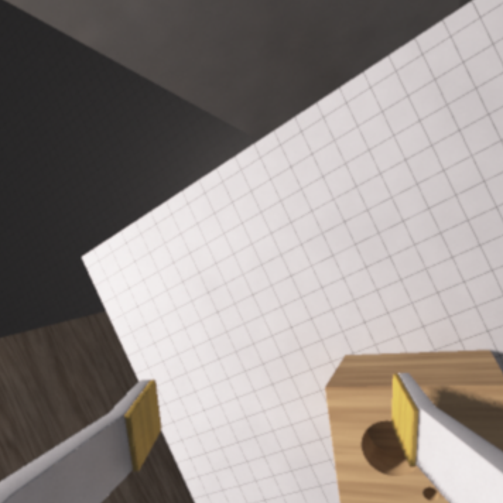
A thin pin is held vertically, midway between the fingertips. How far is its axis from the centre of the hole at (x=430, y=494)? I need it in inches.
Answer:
3.7
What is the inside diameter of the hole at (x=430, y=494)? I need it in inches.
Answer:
0.3
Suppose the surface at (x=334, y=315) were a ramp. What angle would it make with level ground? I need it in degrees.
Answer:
0
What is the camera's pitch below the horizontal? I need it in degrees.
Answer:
66
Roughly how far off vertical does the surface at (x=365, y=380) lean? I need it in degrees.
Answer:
1
